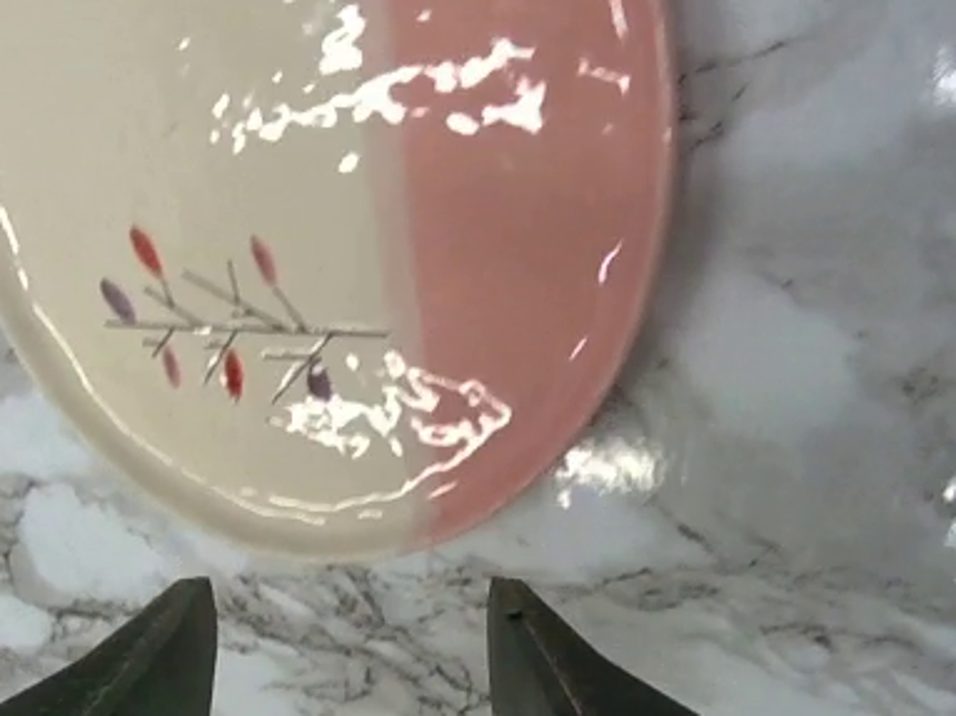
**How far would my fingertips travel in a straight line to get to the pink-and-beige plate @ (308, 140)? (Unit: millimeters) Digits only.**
124

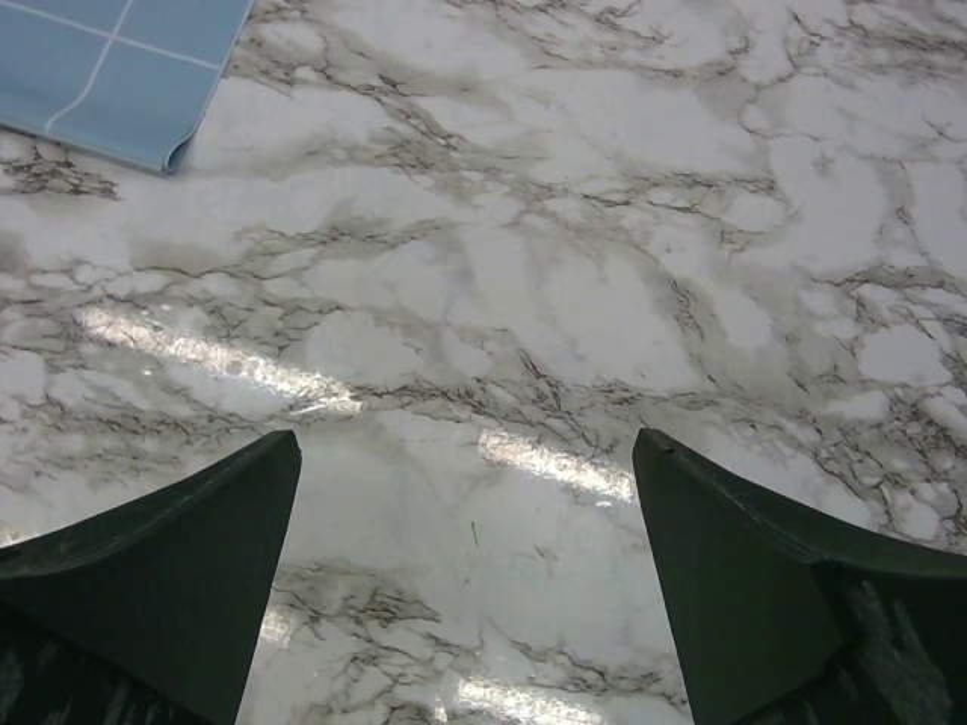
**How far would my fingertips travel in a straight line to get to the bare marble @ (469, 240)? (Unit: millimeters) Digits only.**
231

